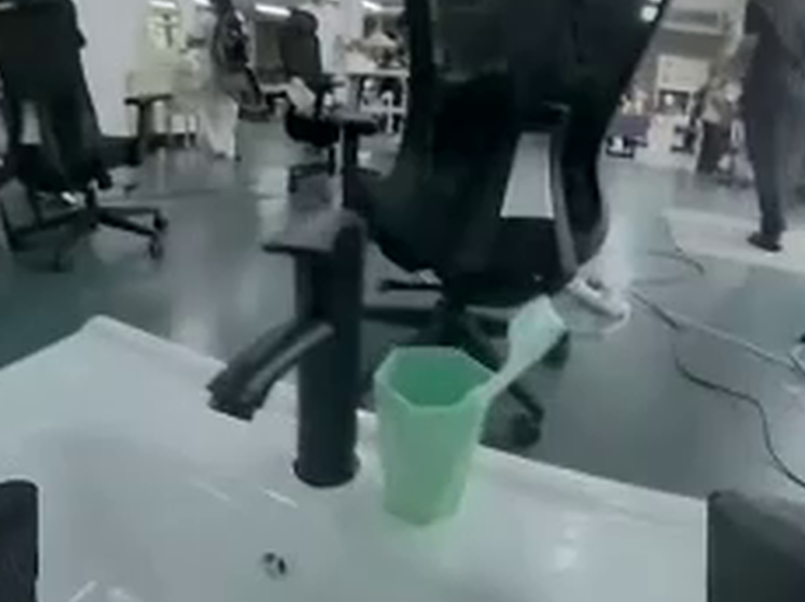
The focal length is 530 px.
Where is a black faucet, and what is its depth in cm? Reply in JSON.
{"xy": [320, 355], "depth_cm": 30.4}
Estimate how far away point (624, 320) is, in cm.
172.8
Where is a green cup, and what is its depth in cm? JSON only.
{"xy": [428, 428], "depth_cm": 27.8}
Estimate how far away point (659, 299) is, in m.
1.93
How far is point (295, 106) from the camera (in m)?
3.18
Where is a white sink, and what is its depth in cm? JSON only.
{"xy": [99, 491], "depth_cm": 32.2}
